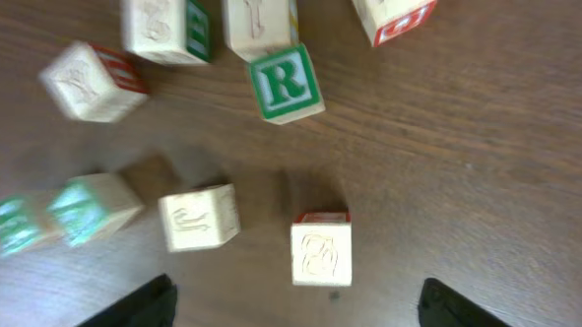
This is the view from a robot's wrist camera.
Which direction, left or right, aligns the end effector with the block at (321, 229)? Answer: right
Tell me the distance from the viewpoint to the block at (321, 229). (in cm) Answer: 15.5 cm
